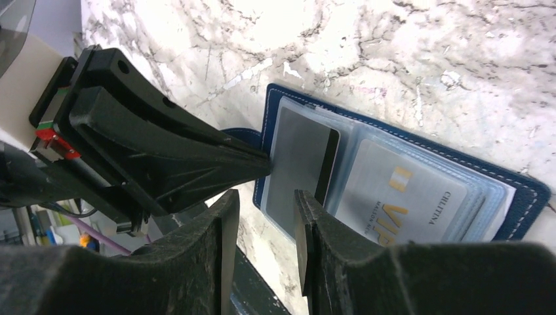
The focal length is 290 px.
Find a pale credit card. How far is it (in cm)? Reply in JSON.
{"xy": [400, 203], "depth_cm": 14.2}
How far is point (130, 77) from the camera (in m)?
0.16
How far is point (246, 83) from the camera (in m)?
0.23
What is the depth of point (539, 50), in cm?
10.6
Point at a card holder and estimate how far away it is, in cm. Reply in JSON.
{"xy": [532, 195], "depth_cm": 11.3}
